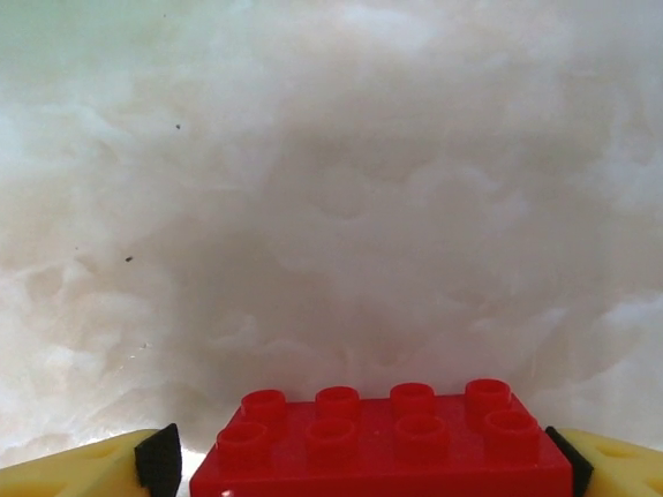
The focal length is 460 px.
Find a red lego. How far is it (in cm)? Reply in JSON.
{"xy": [414, 472], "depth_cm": 7.3}
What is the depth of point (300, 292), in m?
0.102
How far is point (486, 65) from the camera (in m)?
0.094
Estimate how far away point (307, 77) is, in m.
0.095
